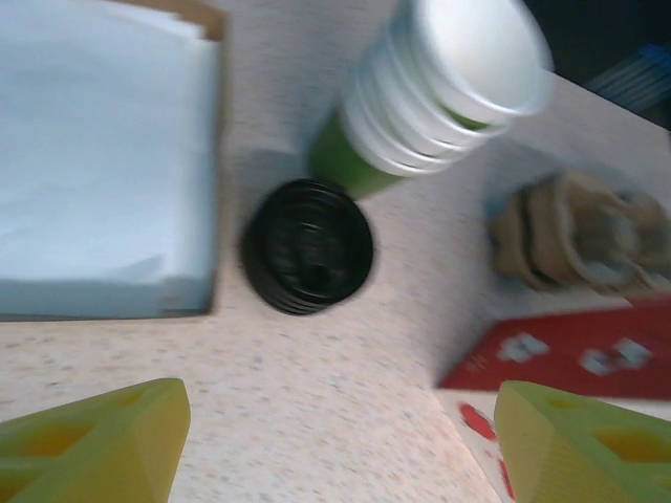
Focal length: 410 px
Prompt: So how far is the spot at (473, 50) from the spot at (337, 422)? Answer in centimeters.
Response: 26.8 cm.

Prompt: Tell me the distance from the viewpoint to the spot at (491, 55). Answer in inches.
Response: 9.2 in.

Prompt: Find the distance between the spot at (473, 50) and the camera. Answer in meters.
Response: 0.235 m.

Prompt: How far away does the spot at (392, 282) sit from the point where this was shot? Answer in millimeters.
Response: 362 mm.

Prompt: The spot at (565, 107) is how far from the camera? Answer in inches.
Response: 22.5 in.

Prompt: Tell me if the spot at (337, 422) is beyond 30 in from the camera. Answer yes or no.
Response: No.

